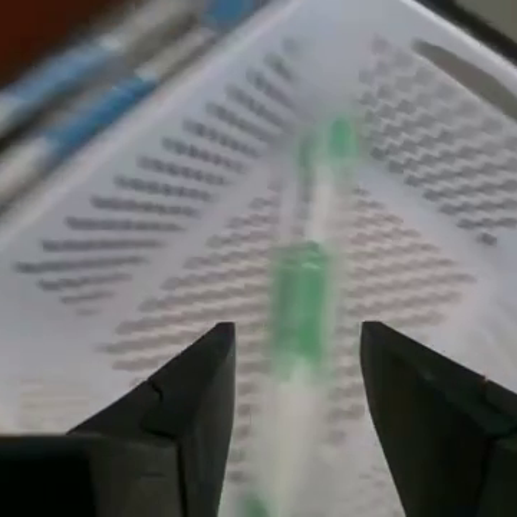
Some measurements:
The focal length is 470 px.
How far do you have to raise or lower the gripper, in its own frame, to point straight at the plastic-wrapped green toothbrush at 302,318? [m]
0.046 meters down.
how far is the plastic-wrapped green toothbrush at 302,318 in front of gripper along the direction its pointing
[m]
0.098 meters.
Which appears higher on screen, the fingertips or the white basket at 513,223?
The white basket at 513,223.
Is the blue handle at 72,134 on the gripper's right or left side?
Left.
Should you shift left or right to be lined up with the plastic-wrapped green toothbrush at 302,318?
Right.
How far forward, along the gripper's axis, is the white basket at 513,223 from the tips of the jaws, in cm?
8.8 centimeters.
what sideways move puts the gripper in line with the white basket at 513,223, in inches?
3.8 inches right.
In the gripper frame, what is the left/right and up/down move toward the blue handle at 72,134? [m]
0.089 meters left; 0.036 meters up.
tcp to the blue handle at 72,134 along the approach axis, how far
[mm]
111 millimeters.
